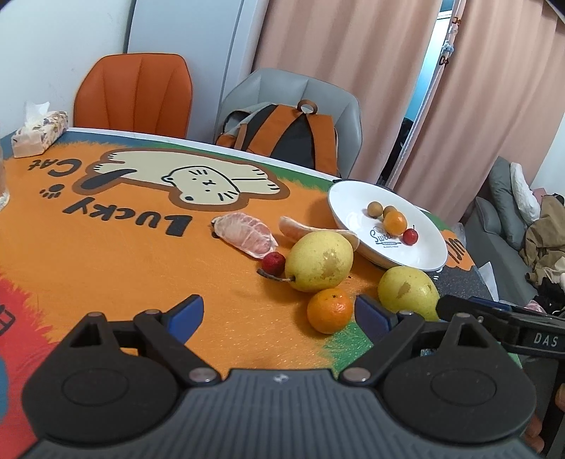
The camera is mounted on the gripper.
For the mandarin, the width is 0.044 meters.
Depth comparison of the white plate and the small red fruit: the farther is the white plate.
